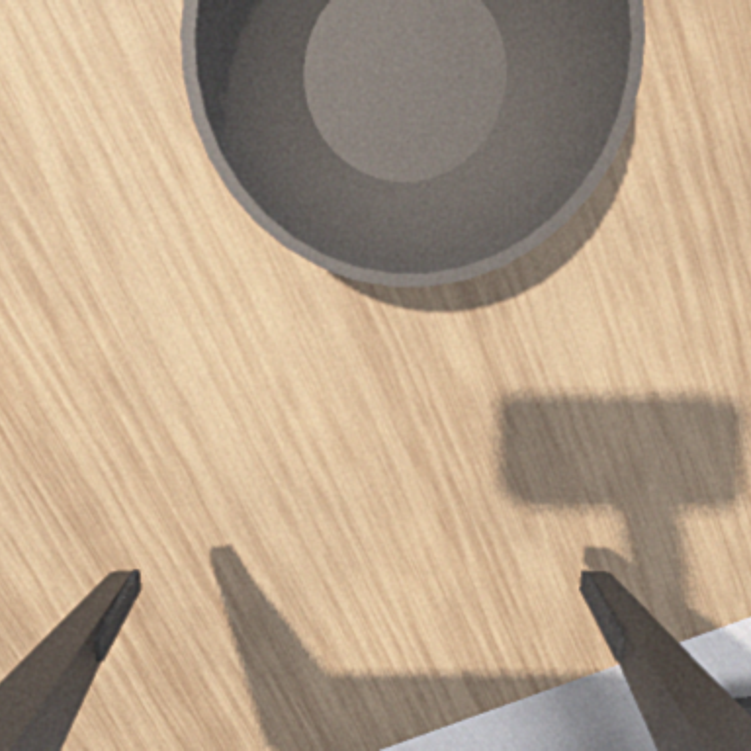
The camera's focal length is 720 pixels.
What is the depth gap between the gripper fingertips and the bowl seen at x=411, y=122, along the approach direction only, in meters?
0.047 m
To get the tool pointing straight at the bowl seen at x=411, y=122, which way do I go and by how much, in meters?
right 0.014 m; up 0.107 m
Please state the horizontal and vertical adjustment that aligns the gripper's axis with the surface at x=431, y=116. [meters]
right 0.019 m; up 0.108 m
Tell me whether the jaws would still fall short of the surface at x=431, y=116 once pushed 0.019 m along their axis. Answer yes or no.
yes
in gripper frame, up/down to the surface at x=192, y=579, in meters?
down 0.031 m
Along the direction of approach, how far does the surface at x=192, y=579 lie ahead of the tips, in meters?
0.050 m
